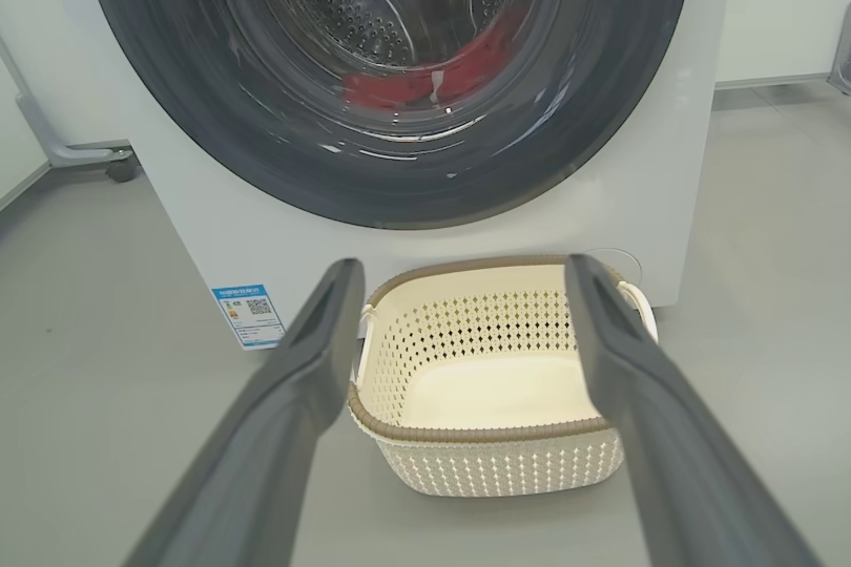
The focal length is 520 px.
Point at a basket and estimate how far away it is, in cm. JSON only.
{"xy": [509, 469], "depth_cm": 41.2}
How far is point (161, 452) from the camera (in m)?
0.520
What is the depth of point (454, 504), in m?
0.480
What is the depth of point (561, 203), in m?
0.537
